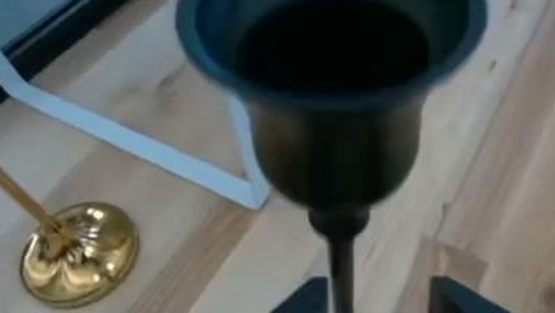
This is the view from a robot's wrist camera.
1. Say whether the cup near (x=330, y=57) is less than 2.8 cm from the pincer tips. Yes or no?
No.
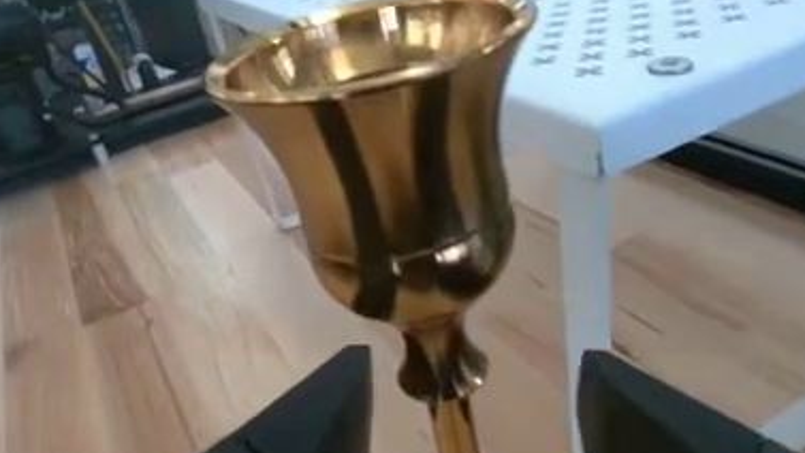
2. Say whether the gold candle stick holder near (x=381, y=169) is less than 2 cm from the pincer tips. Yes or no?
No.
